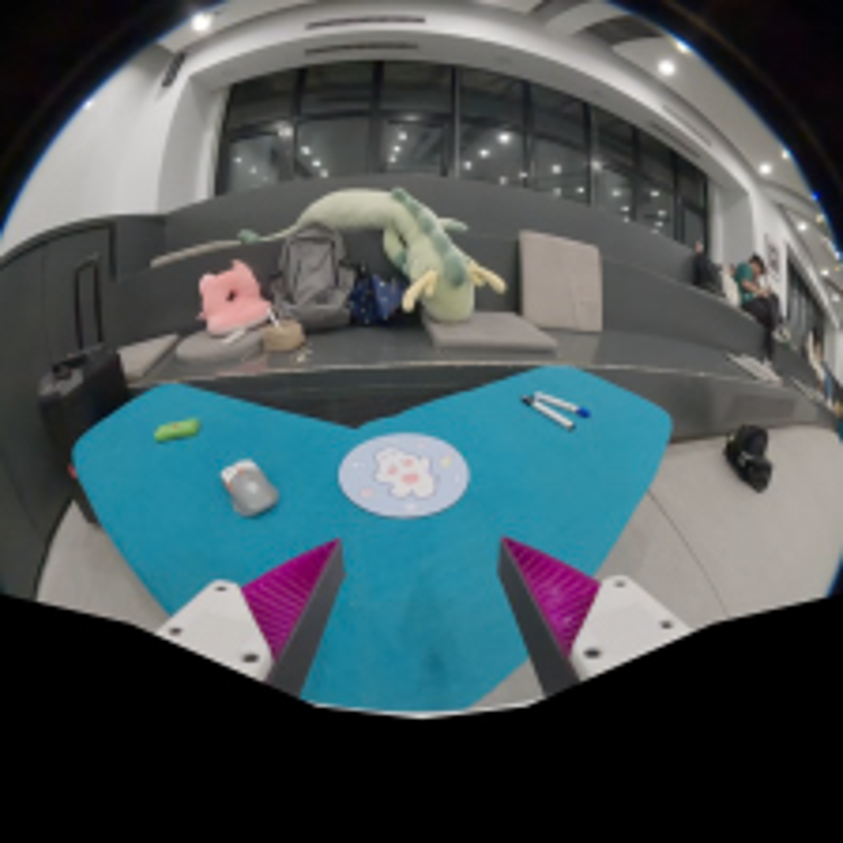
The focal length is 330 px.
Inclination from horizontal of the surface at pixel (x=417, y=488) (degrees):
0 deg
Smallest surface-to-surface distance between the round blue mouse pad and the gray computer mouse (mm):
98 mm
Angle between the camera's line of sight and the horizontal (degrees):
30 deg
